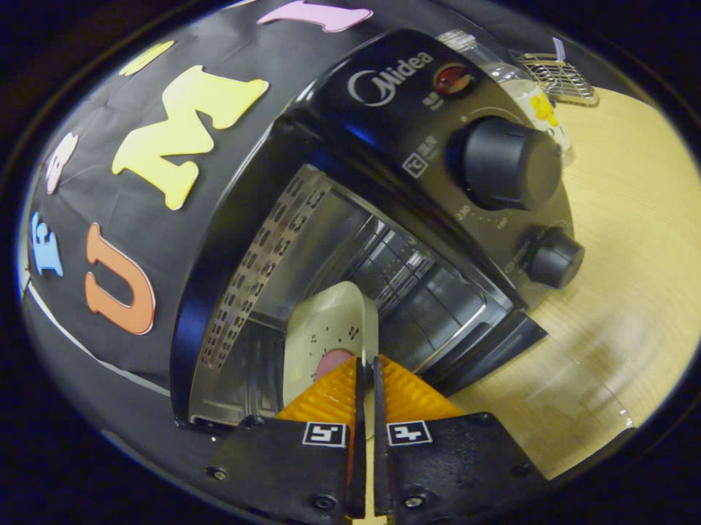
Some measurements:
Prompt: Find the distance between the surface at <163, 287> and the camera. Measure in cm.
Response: It's about 44.3 cm away.

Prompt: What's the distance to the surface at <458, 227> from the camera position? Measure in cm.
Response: The camera is 7.5 cm from the surface at <458, 227>.

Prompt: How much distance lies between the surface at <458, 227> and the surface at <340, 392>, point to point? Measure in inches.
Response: approx 3.8 in

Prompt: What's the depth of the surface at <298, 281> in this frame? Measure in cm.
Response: I'd say 43.3 cm.

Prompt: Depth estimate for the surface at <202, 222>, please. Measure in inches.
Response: 16.2 in or so.

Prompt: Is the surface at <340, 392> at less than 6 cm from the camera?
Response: No.

